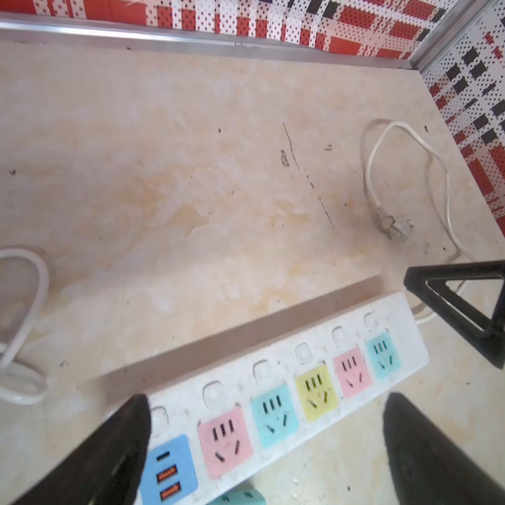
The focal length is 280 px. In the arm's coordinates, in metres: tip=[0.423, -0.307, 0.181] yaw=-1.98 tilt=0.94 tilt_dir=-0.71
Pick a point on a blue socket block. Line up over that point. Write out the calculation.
Blue socket block: pixel (273, 407)
Spot straight below the gripper: (197, 396)
Gap right in the image ≈ 0.060 m
Gap up in the image ≈ -0.009 m
Image right, in the arm's axes = (cos(yaw), sin(yaw)) = (cos(-1.98), sin(-1.98)) = (-0.398, -0.917)
Image up, in the arm's axes = (-sin(yaw), cos(yaw)) = (0.917, -0.398)
Move = gap right · image right + gap up · image up = 0.060 · (-0.398, -0.917) + (-0.009) · (0.917, -0.398) = (-0.032, -0.051) m
Goal = tip + move = (0.423, -0.307) + (-0.032, -0.051) = (0.391, -0.358) m
Length of the move = √((-0.032)² + (-0.051)²) = 0.060 m
Lined up before moving (within 0.02 m)? 0.060 ≥ 0.02, so no
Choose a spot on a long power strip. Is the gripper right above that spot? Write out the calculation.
Long power strip: pixel (237, 414)
Spot straight below the gripper: (197, 396)
Gap right in the image ≈ 0.031 m
Gap up in the image ≈ -0.013 m
Image right, in the arm's axes = (cos(yaw), sin(yaw)) = (cos(-1.98), sin(-1.98)) = (-0.398, -0.917)
Image up, in the arm's axes = (-sin(yaw), cos(yaw)) = (0.917, -0.398)
Move = gap right · image right + gap up · image up = 0.031 · (-0.398, -0.917) + (-0.013) · (0.917, -0.398) = (-0.024, -0.023) m
Goal = tip + move = (0.423, -0.307) + (-0.024, -0.023) = (0.399, -0.330) m
Length of the move = √((-0.024)² + (-0.023)²) = 0.033 m
Lined up (within 0.02 m)? 0.033 ≥ 0.02, so no
